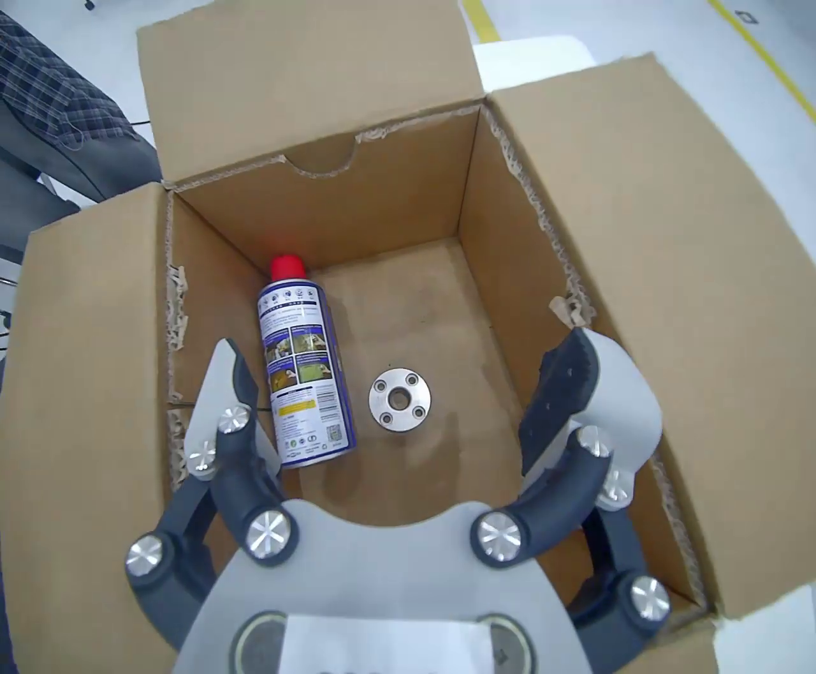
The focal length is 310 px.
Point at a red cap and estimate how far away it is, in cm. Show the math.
Location: (288, 268)
Edges: (270, 269), (303, 265)
Span in pixels = sqrt((303 - 270)^2 + (269 - 265)^2) = 33 px
Physical span: about 3.1 cm
Depth = focal length * physical span / span in pixels = 310 * 3.1 / 33 = 29.1 cm
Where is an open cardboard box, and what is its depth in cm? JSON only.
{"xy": [394, 158], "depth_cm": 21.6}
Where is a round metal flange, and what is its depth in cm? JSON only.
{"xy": [400, 399], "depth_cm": 28.6}
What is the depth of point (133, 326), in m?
0.168
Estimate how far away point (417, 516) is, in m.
0.264
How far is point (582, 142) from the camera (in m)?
0.170
